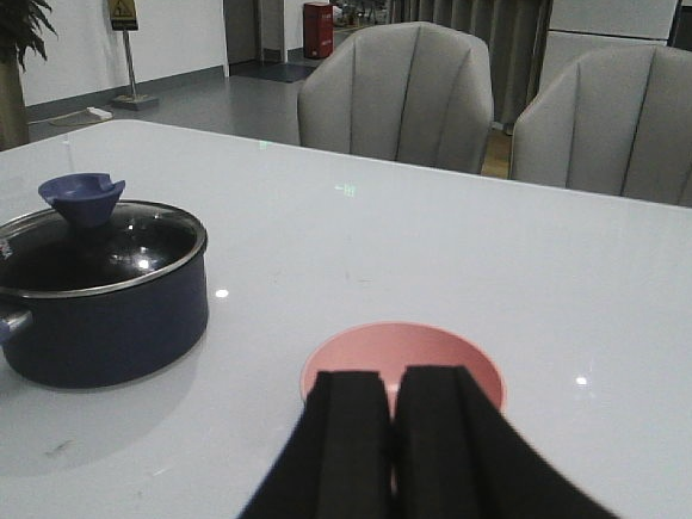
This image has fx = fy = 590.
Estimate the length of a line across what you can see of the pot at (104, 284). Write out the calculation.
True size ≈ 16.8 cm
Edge pixels: (104, 174), (104, 384)
Size in pixels = 384 − 174 = 210 px
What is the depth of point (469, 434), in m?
0.094
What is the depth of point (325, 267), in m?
0.641
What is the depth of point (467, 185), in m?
0.889
